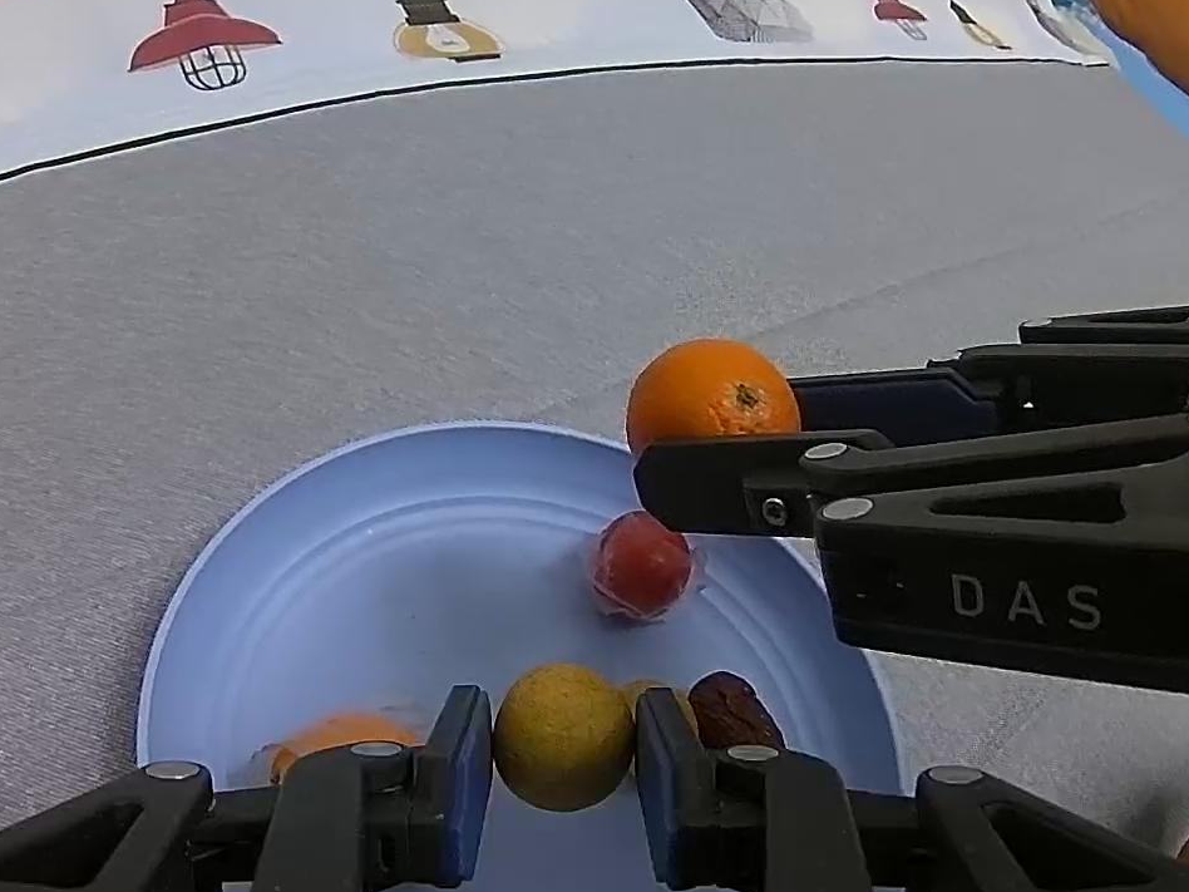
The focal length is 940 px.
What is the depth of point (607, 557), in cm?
26.3
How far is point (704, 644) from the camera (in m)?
0.274
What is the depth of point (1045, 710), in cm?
29.6
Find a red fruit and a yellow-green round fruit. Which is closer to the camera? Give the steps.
Red fruit: pixel (641, 571), depth: about 26.1 cm
Yellow-green round fruit: pixel (565, 740), depth: about 13.7 cm
Comparison: 13.7 < 26.1
Closer to the camera: yellow-green round fruit
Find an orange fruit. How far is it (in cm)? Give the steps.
Pixel: (704, 389)
Endpoints: (629, 401), (787, 380)
Size in pixels = sqrt((787 - 629)^2 + (401 - 380)^2) = 159 px
Real size: about 3.4 cm
Depth = focal length * real size / size in pixels = 940 * 3.4 / 159 = 20.1 cm
